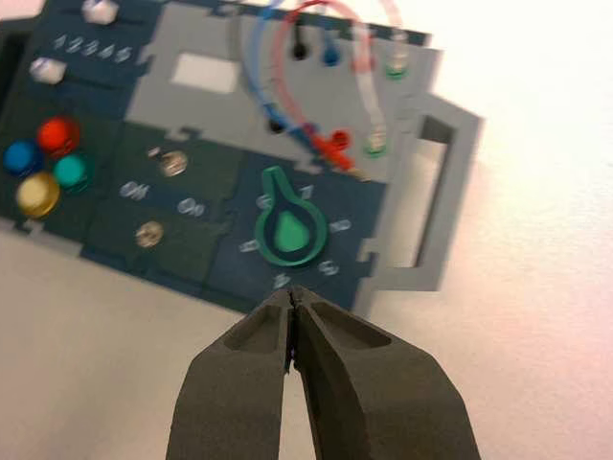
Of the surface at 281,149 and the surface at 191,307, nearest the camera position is the surface at 281,149.
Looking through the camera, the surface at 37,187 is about 28.4 cm away.
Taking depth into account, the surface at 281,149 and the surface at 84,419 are 30.2 cm apart.
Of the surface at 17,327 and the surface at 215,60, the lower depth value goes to the surface at 215,60.
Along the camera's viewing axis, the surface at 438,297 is 34.2 cm out.
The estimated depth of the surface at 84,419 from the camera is 35.0 cm.
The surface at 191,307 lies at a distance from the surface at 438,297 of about 21.0 cm.
